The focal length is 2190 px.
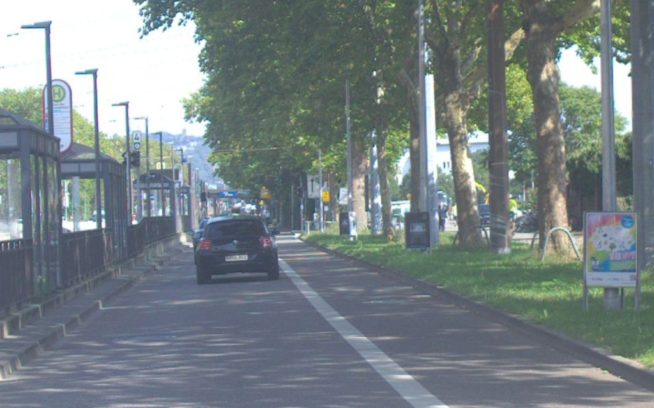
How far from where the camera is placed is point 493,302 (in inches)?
1178

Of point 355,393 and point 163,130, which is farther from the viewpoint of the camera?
point 163,130

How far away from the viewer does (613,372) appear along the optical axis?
19492mm

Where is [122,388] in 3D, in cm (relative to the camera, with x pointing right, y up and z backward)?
(-186, -167, -1986)

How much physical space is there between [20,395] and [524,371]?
452 cm

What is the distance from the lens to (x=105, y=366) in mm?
22800

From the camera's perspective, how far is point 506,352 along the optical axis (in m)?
22.4

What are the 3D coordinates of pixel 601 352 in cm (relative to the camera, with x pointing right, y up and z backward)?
(262, -141, -2098)

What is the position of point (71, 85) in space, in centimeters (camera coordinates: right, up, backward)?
(-480, 223, -4104)

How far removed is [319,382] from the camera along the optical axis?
19.4m

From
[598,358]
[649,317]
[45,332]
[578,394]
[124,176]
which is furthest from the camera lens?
[124,176]

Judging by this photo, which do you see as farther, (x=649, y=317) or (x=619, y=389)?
(x=649, y=317)

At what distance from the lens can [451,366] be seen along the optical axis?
20978 mm

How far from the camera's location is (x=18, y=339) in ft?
82.9

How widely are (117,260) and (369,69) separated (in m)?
34.4

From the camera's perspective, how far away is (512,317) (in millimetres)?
27693

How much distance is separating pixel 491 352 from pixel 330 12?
42.3 m

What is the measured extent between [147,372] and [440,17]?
39.9m

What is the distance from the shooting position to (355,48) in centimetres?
7226

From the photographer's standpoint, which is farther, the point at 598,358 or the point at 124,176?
the point at 124,176

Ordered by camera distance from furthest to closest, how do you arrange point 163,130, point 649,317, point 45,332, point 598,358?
point 163,130
point 45,332
point 649,317
point 598,358

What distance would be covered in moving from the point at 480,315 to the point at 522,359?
298 inches

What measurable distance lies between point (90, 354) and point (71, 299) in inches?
324
